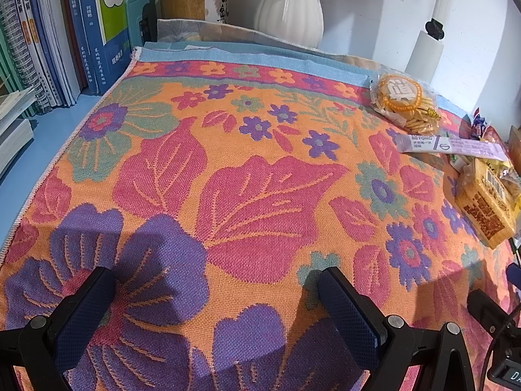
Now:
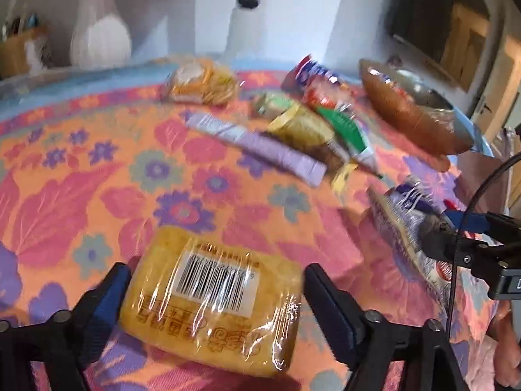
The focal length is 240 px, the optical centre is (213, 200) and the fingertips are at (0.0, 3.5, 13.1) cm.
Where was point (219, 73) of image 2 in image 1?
[428, 103]
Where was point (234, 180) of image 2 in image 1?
[441, 229]
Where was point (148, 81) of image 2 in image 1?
[344, 78]
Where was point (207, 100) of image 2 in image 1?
[409, 126]
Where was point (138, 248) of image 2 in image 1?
[371, 284]
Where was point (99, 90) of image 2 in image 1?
[293, 68]
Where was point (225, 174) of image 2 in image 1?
[435, 219]
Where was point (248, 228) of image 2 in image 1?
[449, 285]
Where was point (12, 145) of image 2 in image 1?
[182, 92]
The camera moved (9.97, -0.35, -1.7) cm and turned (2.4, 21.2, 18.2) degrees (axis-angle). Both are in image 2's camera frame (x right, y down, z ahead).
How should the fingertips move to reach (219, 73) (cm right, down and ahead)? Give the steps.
Match in image 1: (428, 103)
Lens distortion: too large to triangulate
Estimated depth ≈ 23.9 cm
Right of the camera ≈ 0.6 cm
Down from the camera ≈ -14.1 cm
From the fingertips = (right, down, depth) − fingertips = (0.6, -14.1, 23.9) − (0.0, 3.5, 13.1) = (0.6, -17.6, 10.8) cm
Would the fingertips close on that exact spot? no
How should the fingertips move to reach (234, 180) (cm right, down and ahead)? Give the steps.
Match in image 1: (441, 229)
Lens distortion: too large to triangulate
Estimated depth ≈ 18.8 cm
Right of the camera = (x − centre x) × depth ÷ focal length = (234 − 213) × 18.8 ÷ 240 = 1.6 cm
Down from the camera = (y − centre y) × depth ÷ focal length = (180 − 200) × 18.8 ÷ 240 = -1.6 cm
From the fingertips = (right, down, depth) − fingertips = (1.6, -1.6, 18.8) − (0.0, 3.5, 13.1) = (1.6, -5.1, 5.7) cm
Would the fingertips close on that exact spot? no
